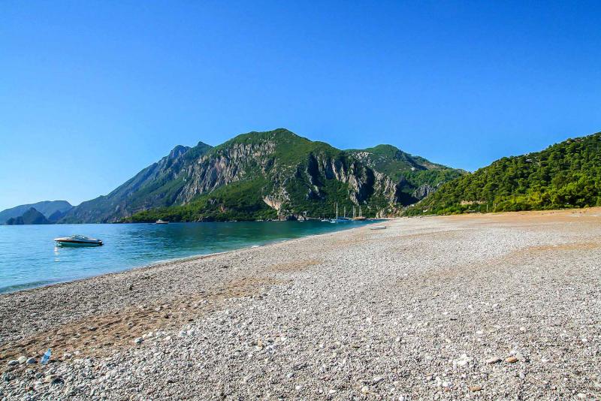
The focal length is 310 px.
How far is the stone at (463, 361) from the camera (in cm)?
559.4
